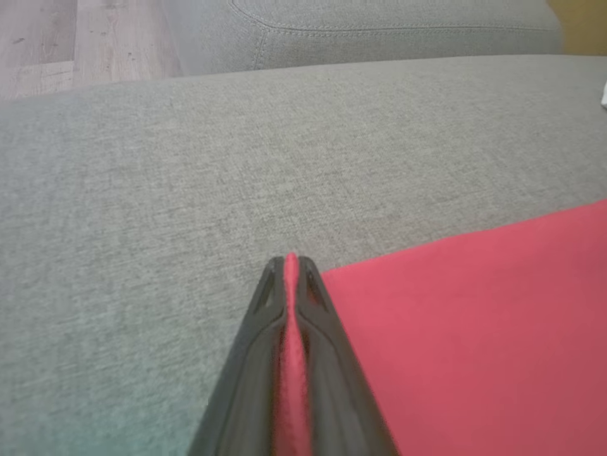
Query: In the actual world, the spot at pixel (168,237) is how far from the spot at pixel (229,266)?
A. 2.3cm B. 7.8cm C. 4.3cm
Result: A. 2.3cm
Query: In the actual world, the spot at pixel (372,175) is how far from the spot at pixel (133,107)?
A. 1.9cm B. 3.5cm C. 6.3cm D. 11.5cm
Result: D. 11.5cm
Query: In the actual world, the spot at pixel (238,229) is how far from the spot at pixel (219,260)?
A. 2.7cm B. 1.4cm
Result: B. 1.4cm
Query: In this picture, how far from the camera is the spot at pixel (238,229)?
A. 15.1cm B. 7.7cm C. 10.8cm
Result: C. 10.8cm
